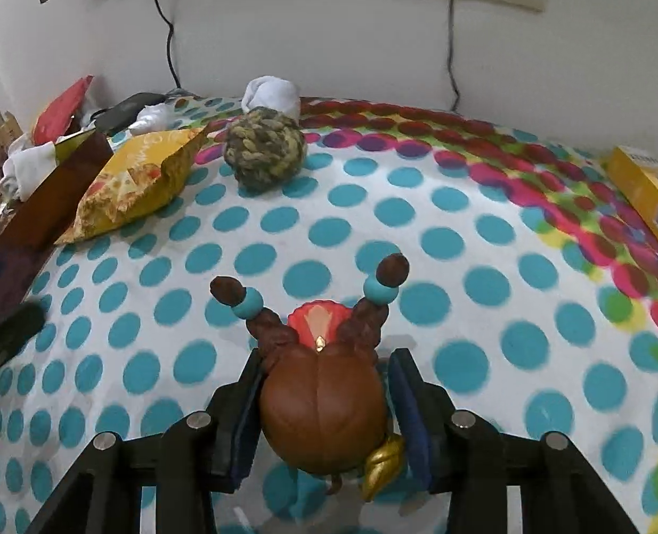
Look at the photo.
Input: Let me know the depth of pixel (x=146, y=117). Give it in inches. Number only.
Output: 11.8
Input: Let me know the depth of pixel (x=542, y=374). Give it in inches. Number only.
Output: 4.4
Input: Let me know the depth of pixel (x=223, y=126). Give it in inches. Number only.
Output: 12.3
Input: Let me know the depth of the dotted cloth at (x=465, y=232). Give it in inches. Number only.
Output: 6.7
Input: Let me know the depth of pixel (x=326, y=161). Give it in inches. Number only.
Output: 9.2
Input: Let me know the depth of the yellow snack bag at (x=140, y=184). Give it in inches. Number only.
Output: 7.4
